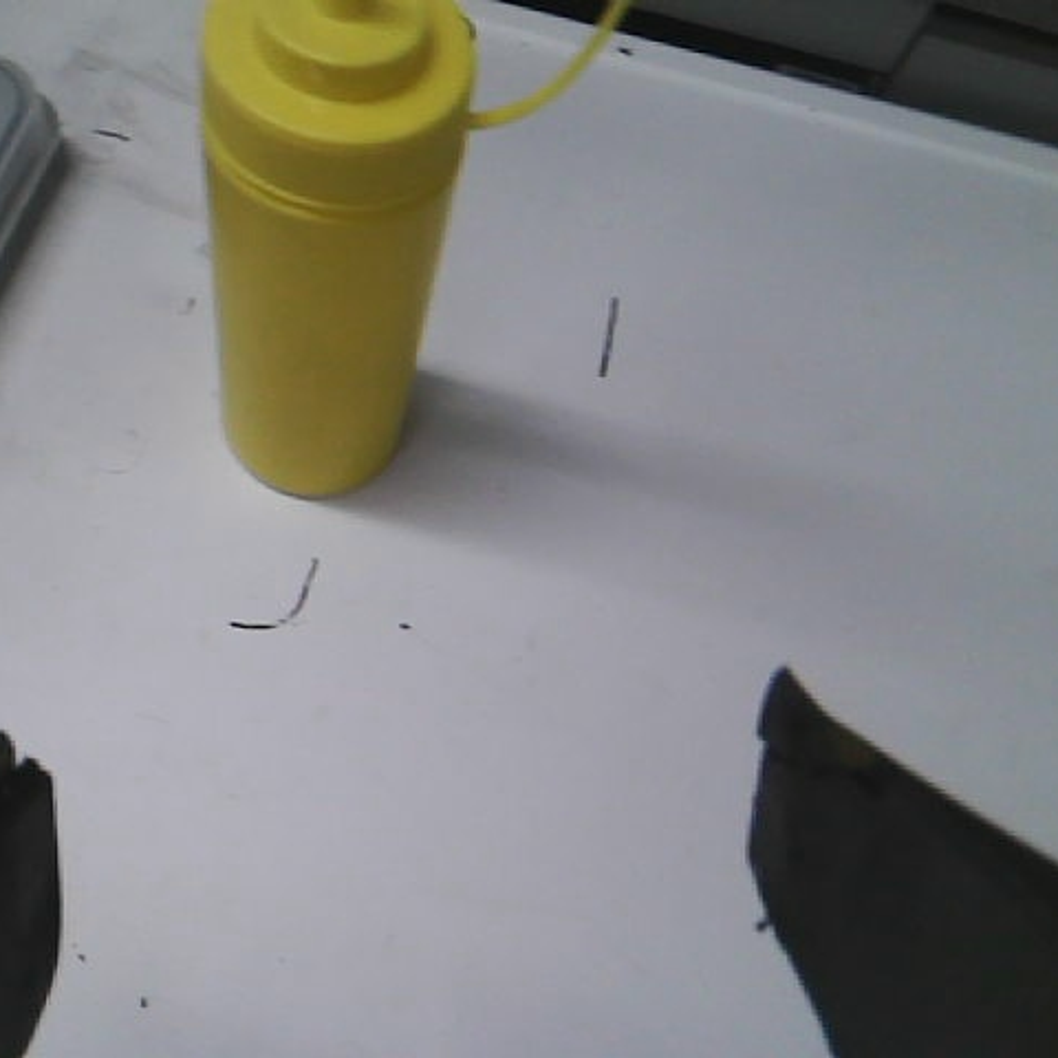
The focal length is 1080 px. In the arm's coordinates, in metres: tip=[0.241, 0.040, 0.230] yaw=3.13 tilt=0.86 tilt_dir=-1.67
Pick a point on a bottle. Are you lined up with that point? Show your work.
Bottle: at (333, 109)
Going straight down, the gripper lands at: (332, 989)
Gap right in the image: about -0.006 m
Gap up in the image: about 0.155 m
Image right, in the arm's axes = (cos(yaw), sin(yaw)) = (cos(3.13), sin(3.13)) = (-1.000, 0.012)
Image up, in the arm's axes = (-sin(yaw), cos(yaw)) = (-0.012, -1.000)
Move = gap right * image right + gap up * image up = -0.006 * (-1.000, 0.012) + 0.155 * (-0.012, -1.000) = (0.004, -0.155) m
Goal = tip + move = (0.241, 0.040) + (0.004, -0.155) = (0.245, -0.115) m
Distance to move = sqrt(0.004^2 + (-0.155)^2) = 0.155 m
Lined up (within 0.02 m)? 0.155 >= 0.02, so no
